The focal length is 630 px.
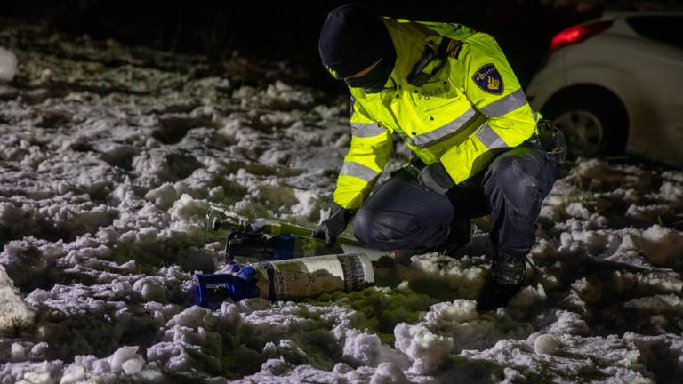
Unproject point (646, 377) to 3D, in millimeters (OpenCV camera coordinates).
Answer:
(1091, 664, 2238)

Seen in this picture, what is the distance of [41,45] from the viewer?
785cm

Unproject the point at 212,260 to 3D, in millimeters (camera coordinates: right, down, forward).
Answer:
(-641, 337, 3098)

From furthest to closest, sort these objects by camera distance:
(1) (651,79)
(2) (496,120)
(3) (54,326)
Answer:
(1) (651,79), (2) (496,120), (3) (54,326)

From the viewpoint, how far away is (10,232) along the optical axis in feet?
10.2

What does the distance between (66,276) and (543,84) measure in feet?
13.0

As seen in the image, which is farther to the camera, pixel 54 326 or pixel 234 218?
pixel 234 218

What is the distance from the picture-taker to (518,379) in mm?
2201

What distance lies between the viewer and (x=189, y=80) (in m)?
7.07

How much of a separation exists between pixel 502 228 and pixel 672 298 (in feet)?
2.67

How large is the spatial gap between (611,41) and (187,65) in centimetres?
514

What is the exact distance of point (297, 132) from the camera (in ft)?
18.2

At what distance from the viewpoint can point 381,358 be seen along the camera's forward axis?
7.56 feet

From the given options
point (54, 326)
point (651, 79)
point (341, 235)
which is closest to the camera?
point (54, 326)

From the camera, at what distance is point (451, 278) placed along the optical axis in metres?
3.09

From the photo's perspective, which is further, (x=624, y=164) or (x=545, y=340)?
(x=624, y=164)

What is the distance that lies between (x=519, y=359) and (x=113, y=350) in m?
1.48

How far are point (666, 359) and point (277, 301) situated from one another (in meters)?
1.56

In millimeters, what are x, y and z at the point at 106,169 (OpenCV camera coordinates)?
(-1546, -149, 4109)

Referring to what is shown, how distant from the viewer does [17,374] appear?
1.94 m

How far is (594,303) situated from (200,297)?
184 centimetres

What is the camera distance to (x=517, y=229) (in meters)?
2.86

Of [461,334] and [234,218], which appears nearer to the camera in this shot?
[461,334]
